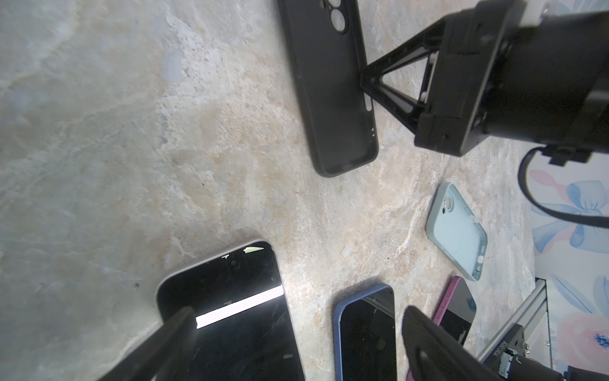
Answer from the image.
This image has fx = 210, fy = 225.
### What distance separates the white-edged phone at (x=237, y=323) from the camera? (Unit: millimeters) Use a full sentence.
The z-distance from the camera to the white-edged phone at (x=237, y=323) is 132 millimeters.

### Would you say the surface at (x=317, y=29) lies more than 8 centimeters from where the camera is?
yes

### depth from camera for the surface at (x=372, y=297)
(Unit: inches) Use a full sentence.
Relative to the camera, the surface at (x=372, y=297) sits at a depth of 8 inches.

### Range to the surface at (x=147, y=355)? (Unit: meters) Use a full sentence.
The distance between the lens and the surface at (x=147, y=355) is 0.07 meters.

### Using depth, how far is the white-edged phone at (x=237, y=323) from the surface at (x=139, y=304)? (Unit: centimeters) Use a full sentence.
The white-edged phone at (x=237, y=323) and the surface at (x=139, y=304) are 5 centimeters apart.

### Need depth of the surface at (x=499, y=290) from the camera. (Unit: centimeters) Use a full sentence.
The surface at (x=499, y=290) appears at a camera distance of 38 centimeters.

